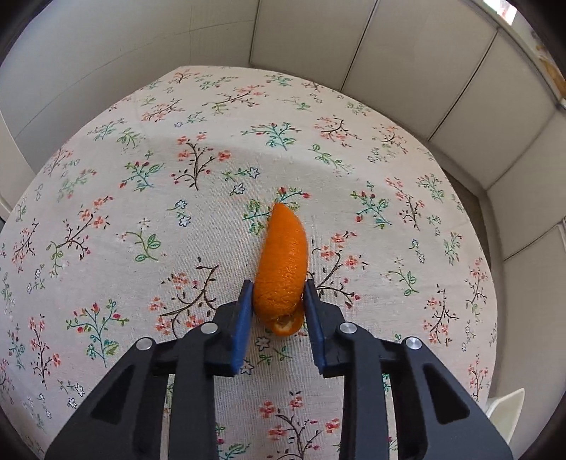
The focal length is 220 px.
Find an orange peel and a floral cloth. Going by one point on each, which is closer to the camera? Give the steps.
Orange peel: at (283, 262), depth ~ 11.6 cm
Floral cloth: at (177, 177), depth ~ 15.9 cm
Compare the depths: 11.6 < 15.9
Answer: orange peel
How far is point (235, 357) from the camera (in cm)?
6.7
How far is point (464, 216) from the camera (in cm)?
20.9
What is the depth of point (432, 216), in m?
0.193
